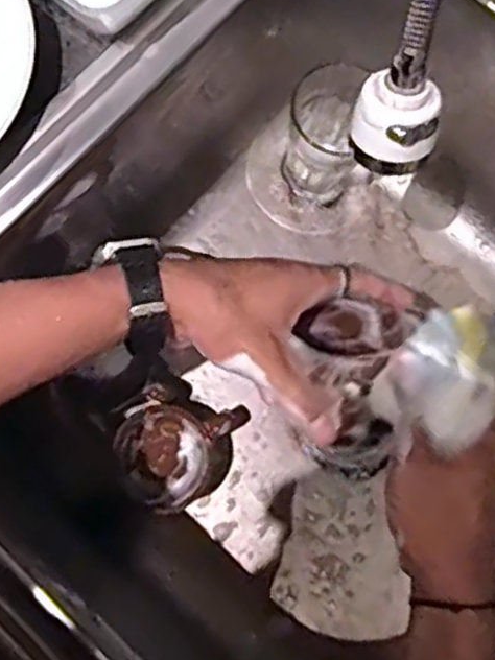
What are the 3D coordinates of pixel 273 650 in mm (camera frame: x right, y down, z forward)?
(21, 272, 721)

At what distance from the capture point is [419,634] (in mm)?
414

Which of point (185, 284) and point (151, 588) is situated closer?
point (185, 284)

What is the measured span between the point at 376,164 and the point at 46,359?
213mm

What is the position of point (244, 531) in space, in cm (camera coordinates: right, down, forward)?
(-0.4, 17.7, 73.3)

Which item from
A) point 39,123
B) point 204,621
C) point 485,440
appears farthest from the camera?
point 204,621

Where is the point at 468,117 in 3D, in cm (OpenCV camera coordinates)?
(21.1, -20.4, 71.7)

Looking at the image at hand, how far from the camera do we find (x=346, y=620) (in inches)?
28.37

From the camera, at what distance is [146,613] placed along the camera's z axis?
0.730m

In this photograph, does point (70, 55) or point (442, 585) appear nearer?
point (442, 585)

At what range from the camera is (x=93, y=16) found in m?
0.454

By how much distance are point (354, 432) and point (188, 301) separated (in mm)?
122

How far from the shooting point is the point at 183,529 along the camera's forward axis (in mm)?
732

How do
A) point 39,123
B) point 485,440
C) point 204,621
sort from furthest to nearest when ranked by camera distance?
point 204,621
point 39,123
point 485,440

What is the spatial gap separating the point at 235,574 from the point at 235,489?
72mm

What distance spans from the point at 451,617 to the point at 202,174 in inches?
17.97

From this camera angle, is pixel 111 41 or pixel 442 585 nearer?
pixel 442 585

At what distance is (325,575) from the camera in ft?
2.399

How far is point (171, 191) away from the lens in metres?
0.717

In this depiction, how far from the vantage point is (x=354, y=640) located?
0.714m

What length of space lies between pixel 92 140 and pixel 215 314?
16.1cm

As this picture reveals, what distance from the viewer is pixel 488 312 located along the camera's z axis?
770 millimetres

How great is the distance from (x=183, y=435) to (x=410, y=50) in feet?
1.477
